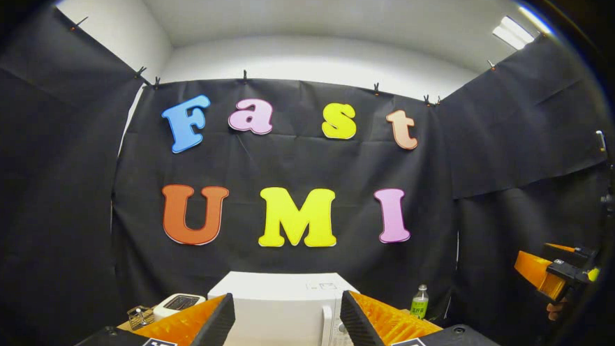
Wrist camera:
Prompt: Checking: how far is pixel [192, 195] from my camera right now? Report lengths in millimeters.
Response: 865

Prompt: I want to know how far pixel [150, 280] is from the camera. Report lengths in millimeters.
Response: 682

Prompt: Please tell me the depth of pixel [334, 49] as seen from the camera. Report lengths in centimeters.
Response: 146.4

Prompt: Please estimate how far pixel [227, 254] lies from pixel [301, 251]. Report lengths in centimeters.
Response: 31.5

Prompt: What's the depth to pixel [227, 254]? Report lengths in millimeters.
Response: 815

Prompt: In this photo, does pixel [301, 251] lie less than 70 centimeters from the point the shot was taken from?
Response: no

